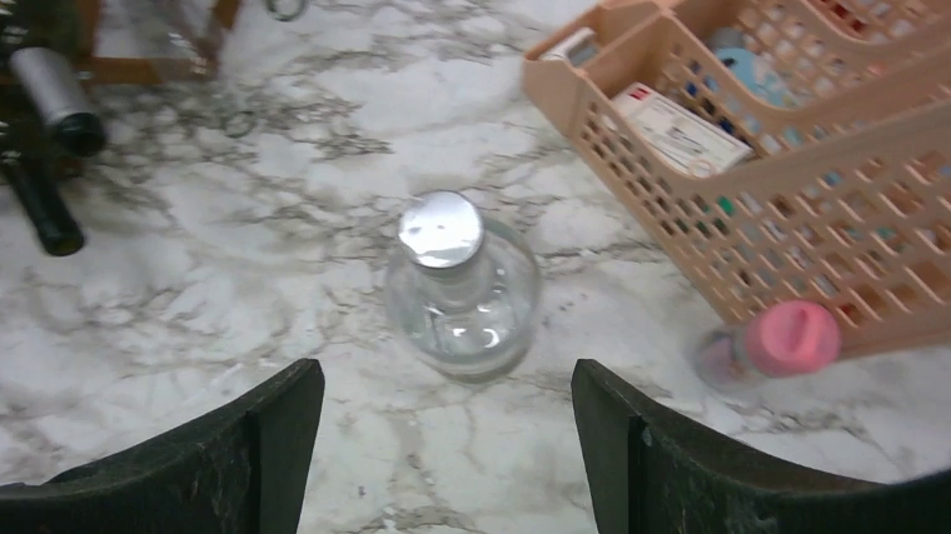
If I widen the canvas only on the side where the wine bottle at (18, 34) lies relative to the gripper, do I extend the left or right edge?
Left.
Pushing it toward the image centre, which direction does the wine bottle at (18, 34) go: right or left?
Right.
